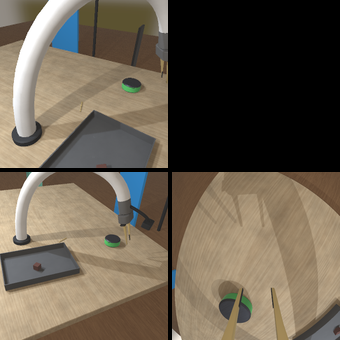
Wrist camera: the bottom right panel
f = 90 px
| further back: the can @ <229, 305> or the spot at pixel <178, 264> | The spot at pixel <178, 264> |
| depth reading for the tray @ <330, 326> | 21.0 cm |
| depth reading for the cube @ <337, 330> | 19.2 cm |
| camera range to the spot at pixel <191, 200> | 98.9 cm |
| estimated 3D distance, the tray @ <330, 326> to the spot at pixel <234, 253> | 44.4 cm |
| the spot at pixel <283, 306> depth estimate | 21.7 cm |
